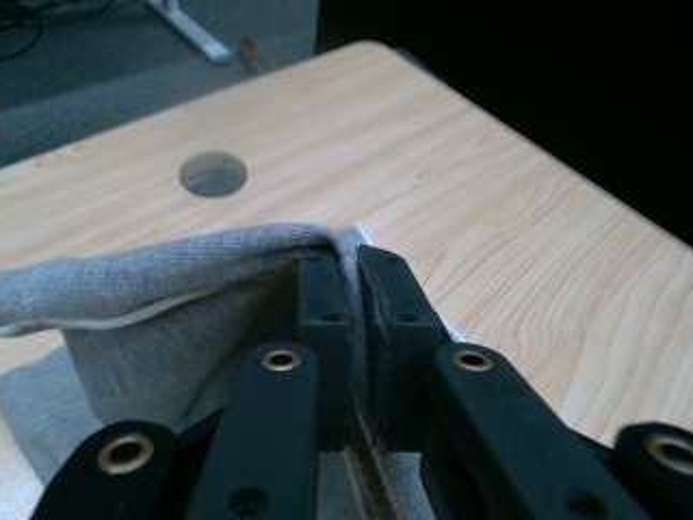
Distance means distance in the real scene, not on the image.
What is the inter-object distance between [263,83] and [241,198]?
0.476ft

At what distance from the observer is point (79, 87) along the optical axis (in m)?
1.36

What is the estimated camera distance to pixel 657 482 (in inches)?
2.23

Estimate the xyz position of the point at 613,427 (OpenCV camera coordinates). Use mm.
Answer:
(148, 93, 275)

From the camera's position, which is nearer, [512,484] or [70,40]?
[512,484]

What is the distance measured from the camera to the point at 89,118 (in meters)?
1.29

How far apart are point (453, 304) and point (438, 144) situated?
16.0 centimetres

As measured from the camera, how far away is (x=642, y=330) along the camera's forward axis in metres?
0.32

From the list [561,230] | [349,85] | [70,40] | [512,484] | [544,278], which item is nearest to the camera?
[512,484]

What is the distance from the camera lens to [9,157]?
1.15 metres

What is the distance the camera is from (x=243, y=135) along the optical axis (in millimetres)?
372

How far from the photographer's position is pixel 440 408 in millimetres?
72

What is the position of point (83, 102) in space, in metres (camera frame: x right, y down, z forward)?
(-0.784, -0.469, 1.327)

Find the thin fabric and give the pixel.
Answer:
[167, 282]

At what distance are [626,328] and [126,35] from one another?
1783 mm

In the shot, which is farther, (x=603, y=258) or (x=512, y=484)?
(x=603, y=258)

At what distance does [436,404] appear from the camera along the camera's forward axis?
0.239 feet

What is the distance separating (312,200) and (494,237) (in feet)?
0.44
